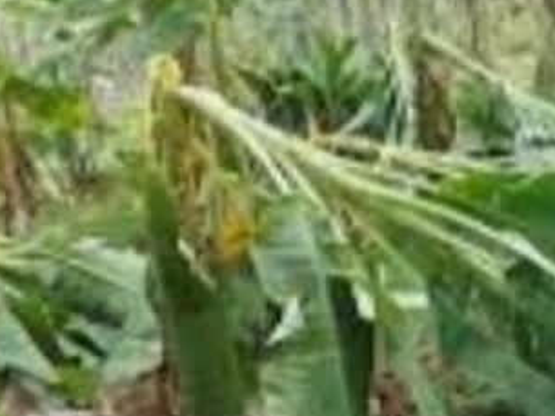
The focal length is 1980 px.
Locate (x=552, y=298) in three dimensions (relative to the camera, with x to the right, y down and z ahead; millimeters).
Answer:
(554, 184, 3996)

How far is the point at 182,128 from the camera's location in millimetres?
4465

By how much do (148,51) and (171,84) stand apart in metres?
1.98

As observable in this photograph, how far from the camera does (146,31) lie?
661cm

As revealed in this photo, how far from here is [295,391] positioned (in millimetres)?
4058

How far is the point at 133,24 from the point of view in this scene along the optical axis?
25.0 feet

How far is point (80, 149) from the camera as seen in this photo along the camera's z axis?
1072 centimetres

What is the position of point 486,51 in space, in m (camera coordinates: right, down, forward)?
(1.37, -1.03, 13.05)

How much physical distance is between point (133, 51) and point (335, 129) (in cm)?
200

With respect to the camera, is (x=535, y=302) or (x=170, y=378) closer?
(x=535, y=302)

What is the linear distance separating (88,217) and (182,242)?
116 centimetres

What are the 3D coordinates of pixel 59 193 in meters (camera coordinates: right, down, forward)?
(-0.99, -0.07, 8.97)

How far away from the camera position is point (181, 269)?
168 inches

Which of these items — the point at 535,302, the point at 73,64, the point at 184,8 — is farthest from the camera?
the point at 73,64

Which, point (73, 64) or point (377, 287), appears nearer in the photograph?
point (377, 287)

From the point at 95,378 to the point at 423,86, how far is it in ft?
9.40

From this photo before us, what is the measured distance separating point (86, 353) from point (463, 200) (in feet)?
4.17

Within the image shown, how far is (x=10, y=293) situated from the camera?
478cm

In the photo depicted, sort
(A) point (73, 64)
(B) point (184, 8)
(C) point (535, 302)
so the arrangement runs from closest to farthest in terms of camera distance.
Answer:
1. (C) point (535, 302)
2. (B) point (184, 8)
3. (A) point (73, 64)

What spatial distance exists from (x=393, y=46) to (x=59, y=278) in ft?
8.41

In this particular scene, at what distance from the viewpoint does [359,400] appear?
162 inches

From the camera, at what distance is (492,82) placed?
717cm

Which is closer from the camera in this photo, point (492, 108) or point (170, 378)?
point (170, 378)
